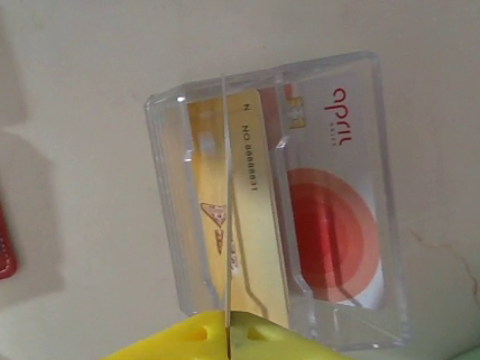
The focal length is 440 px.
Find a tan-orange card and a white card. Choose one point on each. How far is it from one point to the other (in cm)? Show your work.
Tan-orange card: at (248, 200), depth ≈ 16.5 cm
White card: at (338, 228), depth ≈ 15.9 cm
Offset across the image ≈ 3.4 cm
Depth offset = 16.5 - 15.9 = 0.6 cm
Distance = √(offset across the image² + depth offset²) = √(3.4² + 0.6²) = 3.5 cm
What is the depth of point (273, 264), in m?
0.163
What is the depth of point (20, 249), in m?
0.205
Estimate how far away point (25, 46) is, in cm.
19.5
